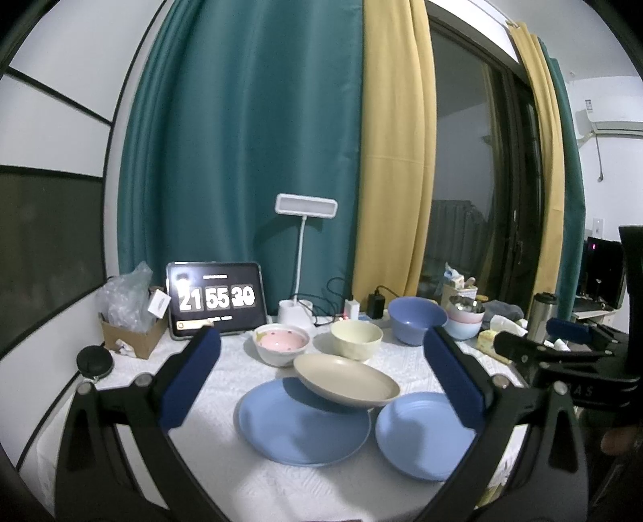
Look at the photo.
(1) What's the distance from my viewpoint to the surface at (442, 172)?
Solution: The camera is 132.4 cm from the surface at (442, 172).
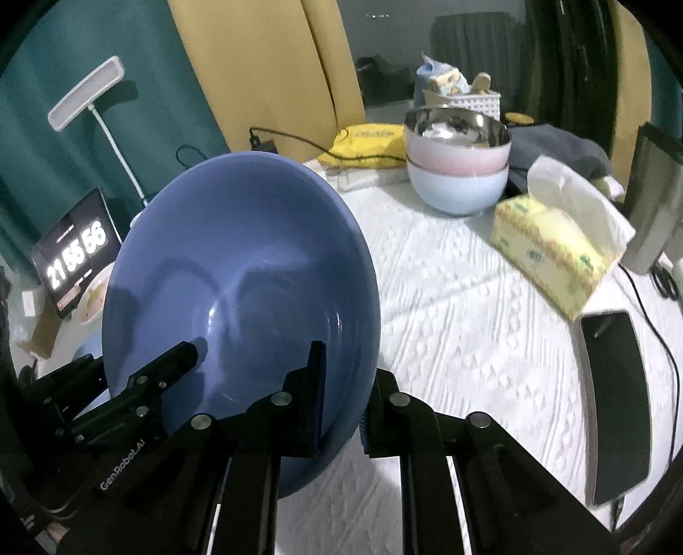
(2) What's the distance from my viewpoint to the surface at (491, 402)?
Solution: The camera is 14.3 cm from the surface at (491, 402).
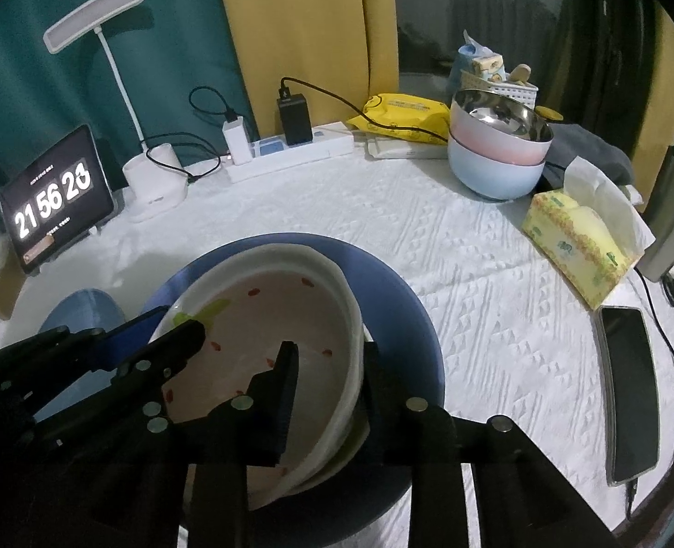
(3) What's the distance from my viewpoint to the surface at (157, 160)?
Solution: The camera is 32.7 cm from the surface at (157, 160).
